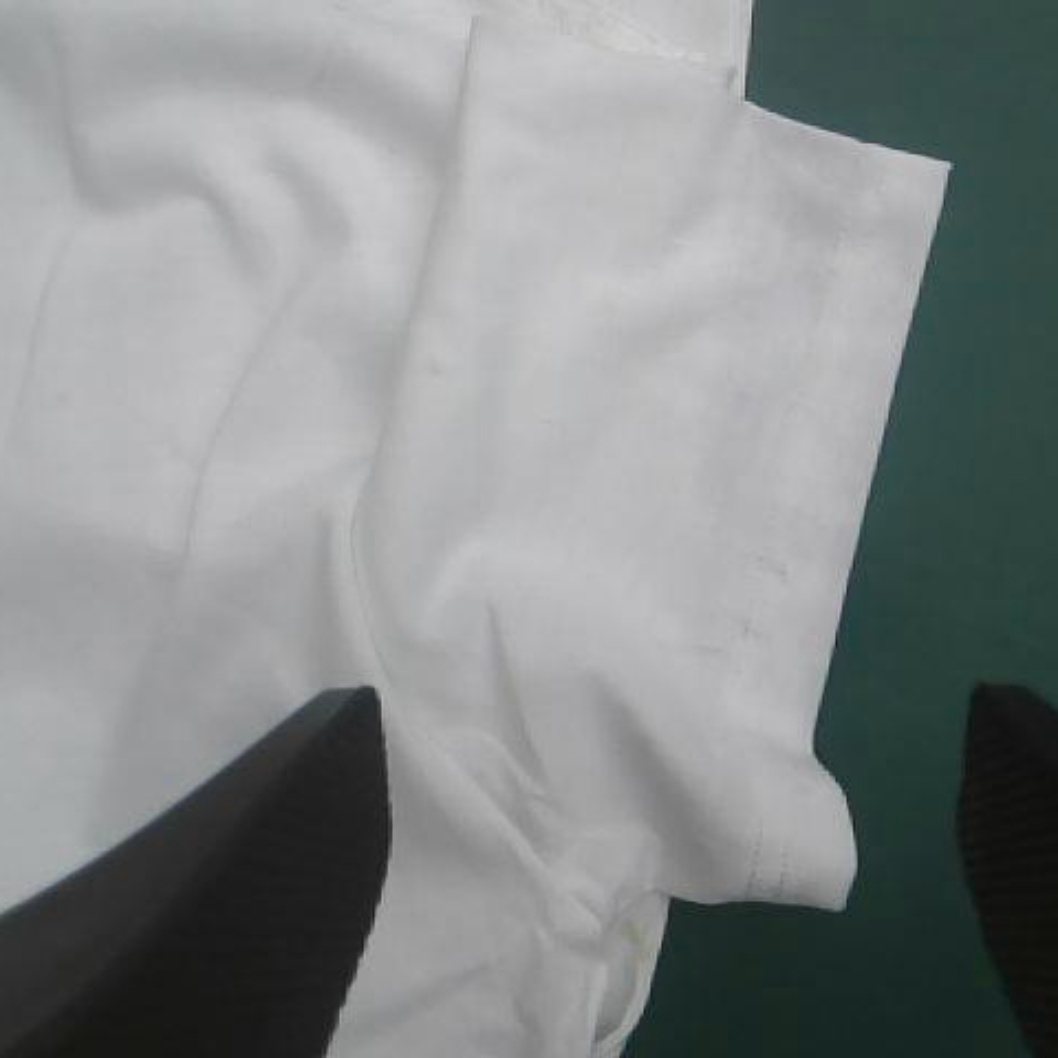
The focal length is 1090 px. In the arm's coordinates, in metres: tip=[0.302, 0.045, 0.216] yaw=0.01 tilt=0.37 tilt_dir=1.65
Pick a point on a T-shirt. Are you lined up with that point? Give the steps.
T-shirt: pixel (433, 353)
Spot straight below the gripper: (673, 616)
Gap right in the image ≈ -0.057 m
Gap up in the image ≈ 0.062 m
Image right, in the arm's axes = (cos(yaw), sin(yaw)) = (cos(0.01), sin(0.01)) = (1.000, 0.010)
Image up, in the arm's axes = (-sin(yaw), cos(yaw)) = (-0.010, 1.000)
Move = gap right × image right + gap up × image up = -0.057 × (1.000, 0.010) + 0.062 × (-0.010, 1.000) = (-0.058, 0.061) m
New position = tip + move = (0.302, 0.045) + (-0.058, 0.061) = (0.244, 0.106) m
Distance to move = √((-0.058)² + 0.061²) = 0.084 m
Lined up (within 0.02 m)? 0.084 ≥ 0.02, so no
